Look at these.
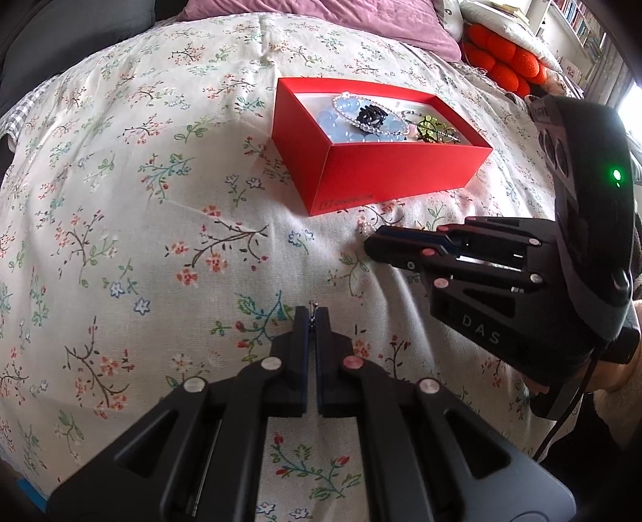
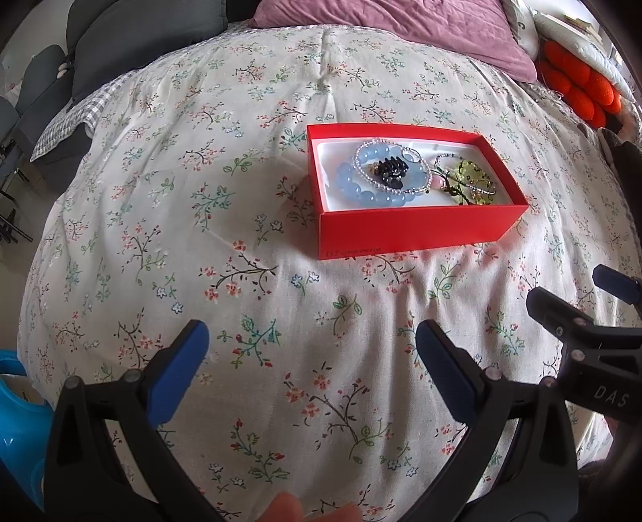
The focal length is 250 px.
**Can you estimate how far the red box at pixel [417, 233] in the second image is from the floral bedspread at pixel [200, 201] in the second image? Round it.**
Roughly 19 centimetres

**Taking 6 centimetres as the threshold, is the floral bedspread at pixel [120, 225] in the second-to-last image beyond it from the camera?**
Yes

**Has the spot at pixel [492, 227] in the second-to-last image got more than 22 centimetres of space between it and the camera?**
No

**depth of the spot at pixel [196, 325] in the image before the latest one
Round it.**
Roughly 11 centimetres

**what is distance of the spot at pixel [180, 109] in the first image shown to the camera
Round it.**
Roughly 19 centimetres

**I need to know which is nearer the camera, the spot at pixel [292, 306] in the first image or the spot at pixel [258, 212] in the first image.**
The spot at pixel [292, 306] in the first image

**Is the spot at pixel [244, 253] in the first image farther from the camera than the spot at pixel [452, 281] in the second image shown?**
No

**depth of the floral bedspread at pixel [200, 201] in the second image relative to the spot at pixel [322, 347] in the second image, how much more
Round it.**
Roughly 5 centimetres

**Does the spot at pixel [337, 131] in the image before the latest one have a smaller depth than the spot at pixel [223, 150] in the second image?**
Yes

